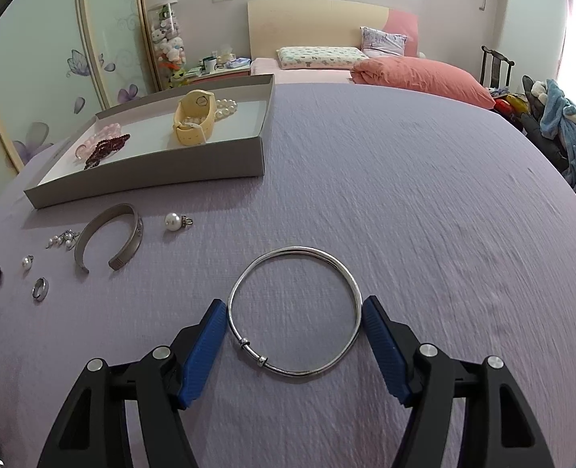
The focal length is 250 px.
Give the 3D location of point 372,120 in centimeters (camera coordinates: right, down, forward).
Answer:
(10.1, -13.8, 26.5)

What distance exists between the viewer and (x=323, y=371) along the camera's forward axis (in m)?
0.104

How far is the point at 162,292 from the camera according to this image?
0.133 metres

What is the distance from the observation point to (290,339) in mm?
115

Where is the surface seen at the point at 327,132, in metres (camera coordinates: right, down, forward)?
(0.040, -0.105, 0.241)

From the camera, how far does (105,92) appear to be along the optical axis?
1045 millimetres

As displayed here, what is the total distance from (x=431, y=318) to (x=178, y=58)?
2268 mm

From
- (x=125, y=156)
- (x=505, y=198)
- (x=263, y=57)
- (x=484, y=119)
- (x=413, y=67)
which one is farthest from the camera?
(x=263, y=57)

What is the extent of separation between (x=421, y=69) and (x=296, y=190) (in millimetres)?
1202

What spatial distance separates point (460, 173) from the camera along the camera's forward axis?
19.9 centimetres

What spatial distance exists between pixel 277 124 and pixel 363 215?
15.5 centimetres

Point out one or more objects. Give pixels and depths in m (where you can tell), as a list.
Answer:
- tray [155, 173]: 0.183 m
- silver bangle [294, 312]

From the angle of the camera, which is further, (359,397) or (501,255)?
(501,255)

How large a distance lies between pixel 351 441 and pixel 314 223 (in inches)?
5.13

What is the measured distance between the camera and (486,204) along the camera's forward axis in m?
0.171

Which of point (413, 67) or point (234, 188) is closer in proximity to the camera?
point (234, 188)

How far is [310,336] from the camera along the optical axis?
11.6cm

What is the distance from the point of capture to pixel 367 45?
156.1cm
